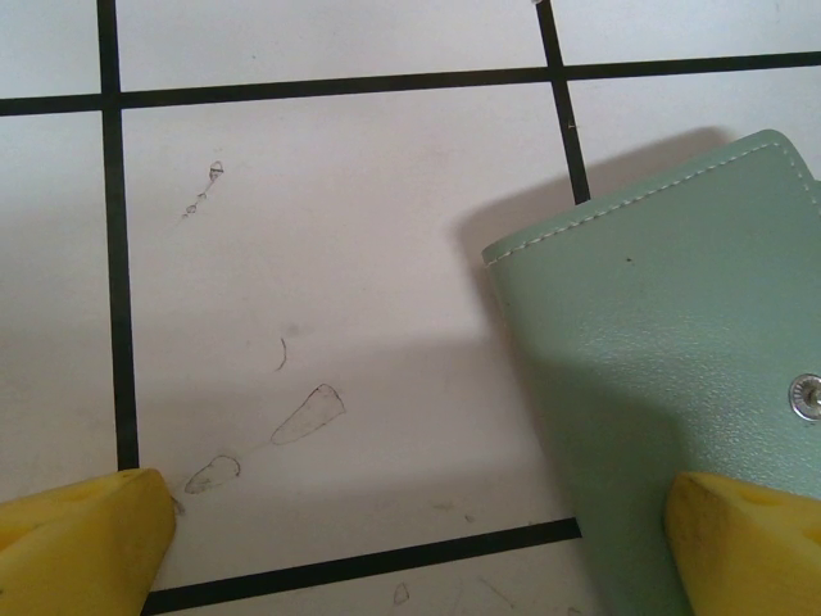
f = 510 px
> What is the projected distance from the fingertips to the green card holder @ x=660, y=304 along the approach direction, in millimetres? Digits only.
19
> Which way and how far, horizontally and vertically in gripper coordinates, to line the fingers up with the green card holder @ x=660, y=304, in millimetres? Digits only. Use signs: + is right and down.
47, -30
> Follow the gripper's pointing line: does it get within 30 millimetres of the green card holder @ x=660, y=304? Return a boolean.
False
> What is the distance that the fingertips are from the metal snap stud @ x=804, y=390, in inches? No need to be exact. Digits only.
3
